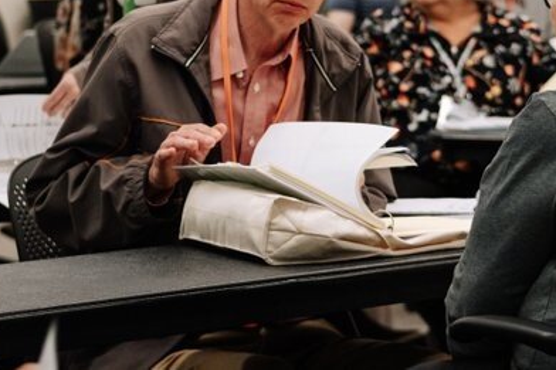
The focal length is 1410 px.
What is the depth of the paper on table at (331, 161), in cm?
239.1
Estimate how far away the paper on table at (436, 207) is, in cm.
273.4
